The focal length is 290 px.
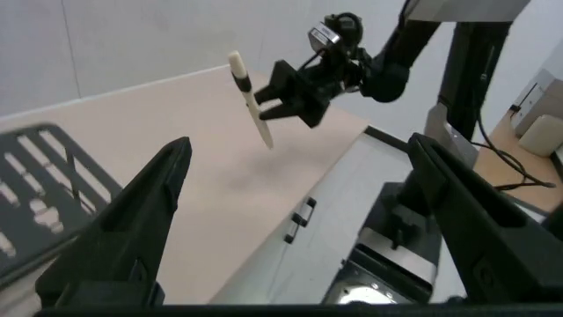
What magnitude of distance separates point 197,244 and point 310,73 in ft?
1.08

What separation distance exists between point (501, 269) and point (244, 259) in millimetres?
418

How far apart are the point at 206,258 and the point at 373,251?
284 millimetres

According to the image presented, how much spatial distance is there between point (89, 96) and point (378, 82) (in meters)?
0.70

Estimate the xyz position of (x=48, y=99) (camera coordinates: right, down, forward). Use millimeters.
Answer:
(-523, -143, 650)

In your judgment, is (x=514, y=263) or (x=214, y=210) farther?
(x=214, y=210)

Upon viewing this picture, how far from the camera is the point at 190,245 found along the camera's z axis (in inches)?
17.85

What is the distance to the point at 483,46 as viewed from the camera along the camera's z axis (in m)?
0.41

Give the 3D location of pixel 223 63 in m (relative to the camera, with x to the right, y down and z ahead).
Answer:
(-0.223, -0.394, 1.148)

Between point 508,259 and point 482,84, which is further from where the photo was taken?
point 482,84

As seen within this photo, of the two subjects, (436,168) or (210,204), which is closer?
(436,168)

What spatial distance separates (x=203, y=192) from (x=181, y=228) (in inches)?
3.81

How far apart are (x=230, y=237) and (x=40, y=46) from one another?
561mm

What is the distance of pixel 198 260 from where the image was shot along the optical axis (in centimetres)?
43.6

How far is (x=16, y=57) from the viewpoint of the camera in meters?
0.57

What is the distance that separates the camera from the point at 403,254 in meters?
0.51

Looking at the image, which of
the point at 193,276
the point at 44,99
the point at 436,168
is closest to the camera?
the point at 436,168

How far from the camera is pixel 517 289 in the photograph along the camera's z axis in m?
0.07

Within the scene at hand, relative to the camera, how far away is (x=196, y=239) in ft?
1.52

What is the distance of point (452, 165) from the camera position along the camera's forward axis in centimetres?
10.6

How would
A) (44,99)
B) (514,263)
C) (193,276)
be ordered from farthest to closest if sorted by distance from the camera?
1. (44,99)
2. (193,276)
3. (514,263)

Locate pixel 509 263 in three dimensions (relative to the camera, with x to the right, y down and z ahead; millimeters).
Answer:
(58, 26, 73)

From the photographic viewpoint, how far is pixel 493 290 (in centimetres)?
7.9
